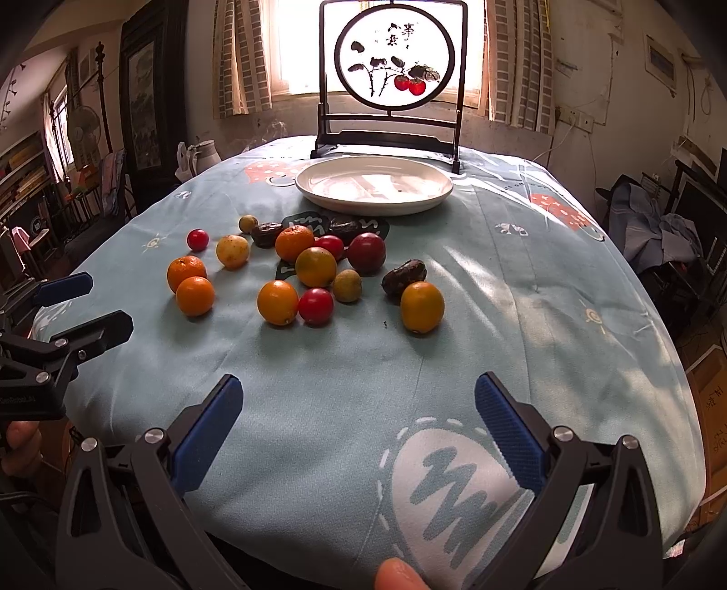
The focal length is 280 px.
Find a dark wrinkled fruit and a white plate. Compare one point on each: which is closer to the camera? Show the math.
Dark wrinkled fruit: pixel (412, 271), depth ≈ 23.5 cm
White plate: pixel (357, 185), depth ≈ 46.4 cm
Depths: 23.5 < 46.4
Answer: dark wrinkled fruit
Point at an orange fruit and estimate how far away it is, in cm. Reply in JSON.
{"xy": [195, 293], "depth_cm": 22.7}
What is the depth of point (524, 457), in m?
0.066
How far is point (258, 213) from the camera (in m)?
0.396
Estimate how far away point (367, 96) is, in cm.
57.3
